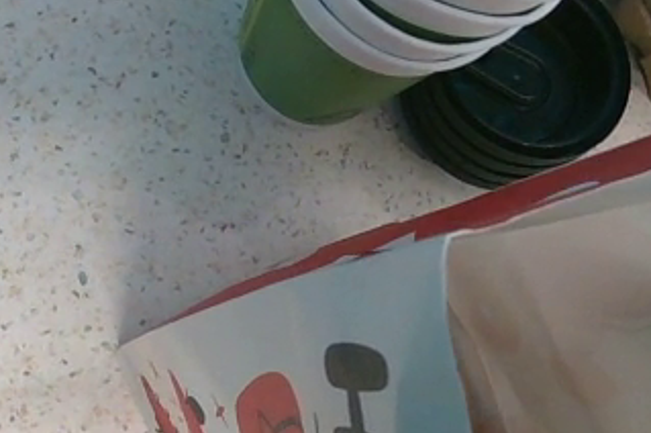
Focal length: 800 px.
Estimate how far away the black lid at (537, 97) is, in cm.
33.7
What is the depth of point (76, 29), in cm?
32.7
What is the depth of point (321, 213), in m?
0.351
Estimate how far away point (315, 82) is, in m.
0.288
